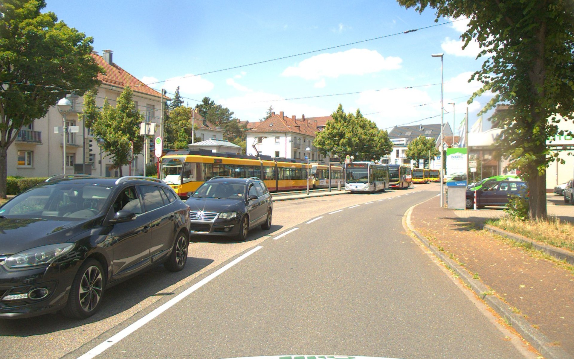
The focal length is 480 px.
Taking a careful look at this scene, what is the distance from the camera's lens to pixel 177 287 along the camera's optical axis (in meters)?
6.74

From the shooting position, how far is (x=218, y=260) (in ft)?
29.3

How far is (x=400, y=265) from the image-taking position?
28.8 feet

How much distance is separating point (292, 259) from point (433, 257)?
2.91 metres

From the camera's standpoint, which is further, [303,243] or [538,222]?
[538,222]

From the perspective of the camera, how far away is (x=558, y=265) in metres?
8.19

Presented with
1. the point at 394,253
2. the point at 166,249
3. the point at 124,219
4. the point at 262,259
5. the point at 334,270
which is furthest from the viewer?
the point at 394,253

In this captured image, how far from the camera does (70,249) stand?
196 inches

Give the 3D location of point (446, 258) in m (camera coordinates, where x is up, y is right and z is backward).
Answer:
(-1.51, 3.00, -9.36)

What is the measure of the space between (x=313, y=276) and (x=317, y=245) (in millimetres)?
3526

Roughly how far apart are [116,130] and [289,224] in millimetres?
21842

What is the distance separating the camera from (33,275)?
15.8 ft

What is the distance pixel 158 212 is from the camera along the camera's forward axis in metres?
7.16

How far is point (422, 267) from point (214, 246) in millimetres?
4543

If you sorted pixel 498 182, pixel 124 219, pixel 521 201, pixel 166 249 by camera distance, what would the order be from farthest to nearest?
pixel 498 182
pixel 521 201
pixel 166 249
pixel 124 219

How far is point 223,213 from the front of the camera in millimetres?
11437

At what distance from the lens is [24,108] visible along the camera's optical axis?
84.2 ft

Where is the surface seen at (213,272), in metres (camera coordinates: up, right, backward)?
(-1.46, -1.25, -7.70)

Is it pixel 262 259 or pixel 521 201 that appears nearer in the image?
pixel 262 259

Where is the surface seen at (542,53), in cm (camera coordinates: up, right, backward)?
(314, 671, -1290)

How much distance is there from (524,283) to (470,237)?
5554mm

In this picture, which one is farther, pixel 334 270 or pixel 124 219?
pixel 334 270

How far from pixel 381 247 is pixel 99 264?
23.1 feet
